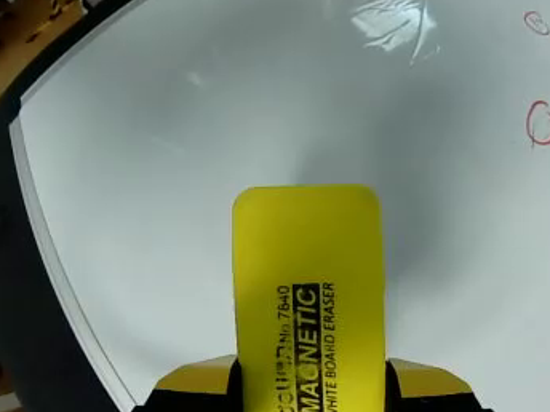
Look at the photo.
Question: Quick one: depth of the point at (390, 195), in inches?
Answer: Around 7.5 inches.

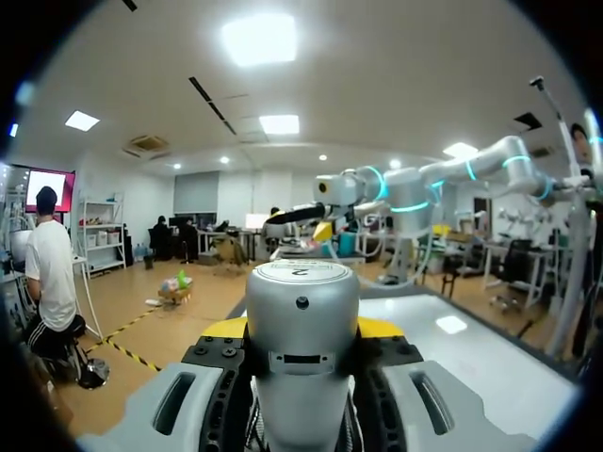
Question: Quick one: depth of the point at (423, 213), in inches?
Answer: Around 16.8 inches.

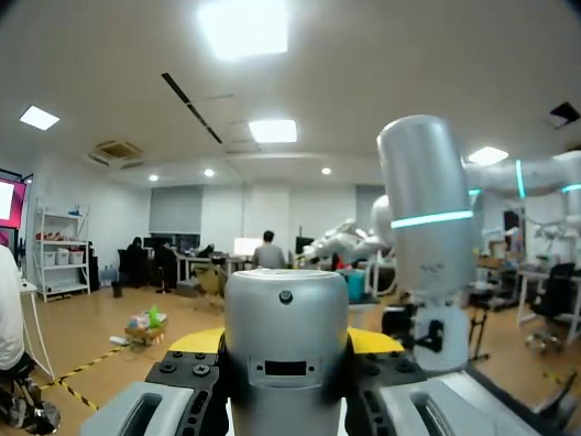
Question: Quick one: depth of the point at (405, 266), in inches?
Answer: Around 8.6 inches.

